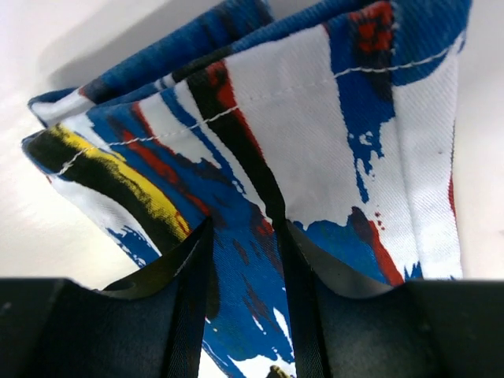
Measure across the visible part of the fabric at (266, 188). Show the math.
True span: about 17.5 cm
Edges: (55, 188), (452, 188)
Span in the image = 452 - 55 = 397 px
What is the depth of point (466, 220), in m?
0.14
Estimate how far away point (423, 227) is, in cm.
13.5
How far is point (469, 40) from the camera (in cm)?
9.6
